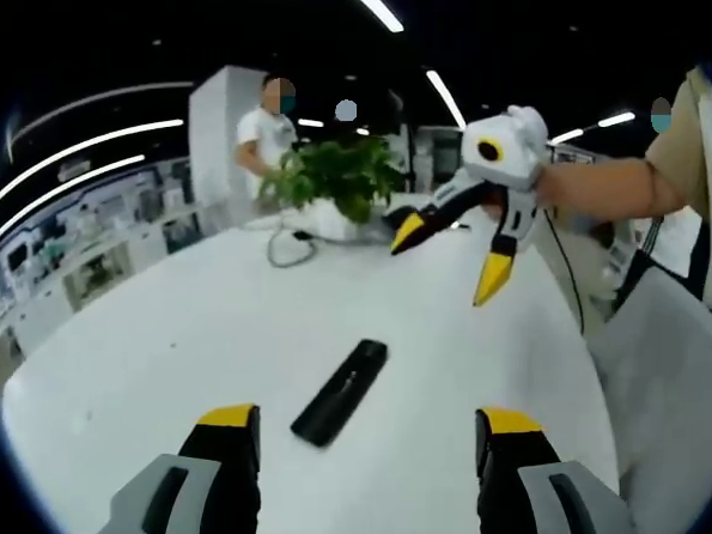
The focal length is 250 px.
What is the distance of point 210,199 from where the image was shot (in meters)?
2.69

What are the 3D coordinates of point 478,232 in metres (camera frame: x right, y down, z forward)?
(0.399, -0.117, 0.763)

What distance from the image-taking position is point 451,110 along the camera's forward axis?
3.35 meters

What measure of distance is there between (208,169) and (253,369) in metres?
3.13

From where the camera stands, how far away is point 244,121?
4.008 feet

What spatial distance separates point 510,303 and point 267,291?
44.5cm

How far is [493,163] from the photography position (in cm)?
20.6

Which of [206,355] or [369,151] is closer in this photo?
[206,355]

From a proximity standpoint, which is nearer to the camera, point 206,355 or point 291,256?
point 206,355

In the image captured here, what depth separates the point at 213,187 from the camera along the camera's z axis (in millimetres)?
2618

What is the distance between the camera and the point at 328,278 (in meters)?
0.50

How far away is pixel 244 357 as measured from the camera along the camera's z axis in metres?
0.30

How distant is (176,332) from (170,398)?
157 mm

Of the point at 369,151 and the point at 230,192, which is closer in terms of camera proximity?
the point at 369,151

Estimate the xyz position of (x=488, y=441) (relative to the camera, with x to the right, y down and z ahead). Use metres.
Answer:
(0.048, 0.064, 0.068)

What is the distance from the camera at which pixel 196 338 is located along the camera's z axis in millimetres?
336

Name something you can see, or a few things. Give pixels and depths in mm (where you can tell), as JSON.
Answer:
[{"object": "black remote control", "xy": [340, 390], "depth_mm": 234}, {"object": "potted green plant", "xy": [334, 183], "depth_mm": 594}, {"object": "looped cable", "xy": [288, 247]}, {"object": "white table", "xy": [142, 333]}, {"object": "person", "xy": [262, 141], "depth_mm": 1258}]

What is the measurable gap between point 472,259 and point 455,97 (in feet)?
13.36
